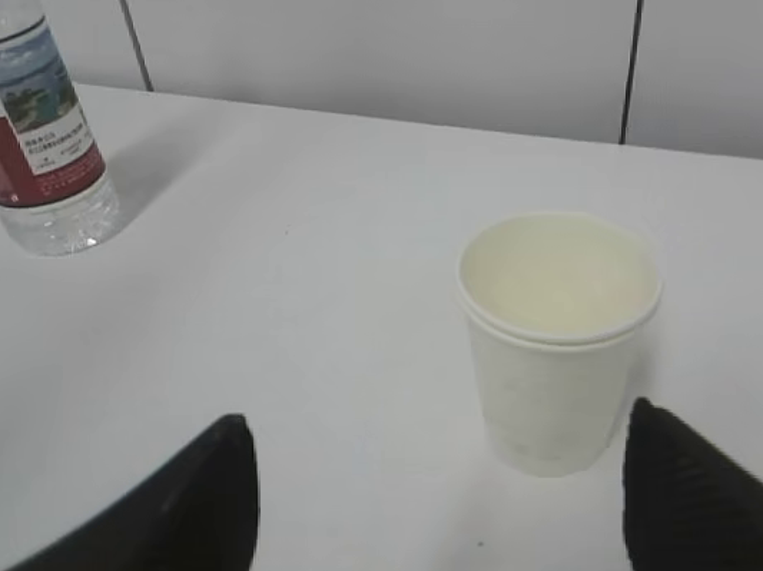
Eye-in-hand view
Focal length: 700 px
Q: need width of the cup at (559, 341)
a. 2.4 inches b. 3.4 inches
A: a.
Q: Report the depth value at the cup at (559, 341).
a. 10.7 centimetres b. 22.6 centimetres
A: b.
